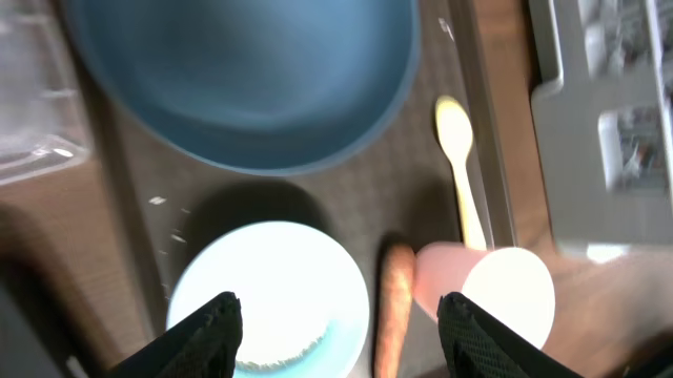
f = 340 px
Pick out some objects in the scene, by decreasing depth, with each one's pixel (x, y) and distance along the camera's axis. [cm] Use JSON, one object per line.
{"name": "yellow spoon", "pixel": [453, 126], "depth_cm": 29.0}
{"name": "gray plastic dish rack", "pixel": [602, 106], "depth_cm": 27.1}
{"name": "brown wooden handle", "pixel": [399, 263], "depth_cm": 25.8}
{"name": "blue bowl", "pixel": [271, 87], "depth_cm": 24.9}
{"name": "white bowl", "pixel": [273, 268], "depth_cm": 23.3}
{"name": "pink cup", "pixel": [513, 286], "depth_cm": 22.4}
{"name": "clear plastic container", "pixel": [44, 126], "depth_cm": 20.7}
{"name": "black plastic object", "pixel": [36, 340], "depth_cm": 18.8}

